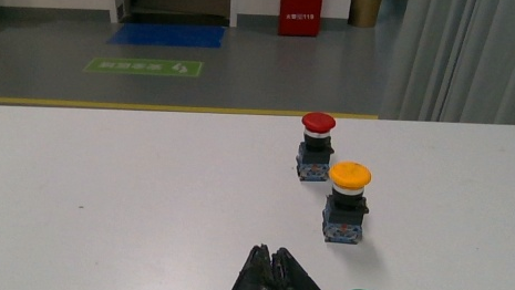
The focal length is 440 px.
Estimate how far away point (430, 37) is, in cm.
157.9
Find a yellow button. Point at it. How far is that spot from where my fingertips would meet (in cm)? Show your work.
Where the fingertips would meet: at (258, 260), depth ≈ 10.0 cm
Yellow button: at (349, 175), depth ≈ 39.6 cm
Forward = object depth − fingertip depth = 39.6 − 10.0 = 29.6 cm
Right of the fingertips ≈ 10.5 cm
Down from the fingertips ≈ -1.0 cm
Distance = √(forward² + right² + down²) = √(29.6² + 10.5² + (-1.0)²) = 31.4 cm
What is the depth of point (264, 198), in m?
0.491
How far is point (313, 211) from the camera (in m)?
0.473
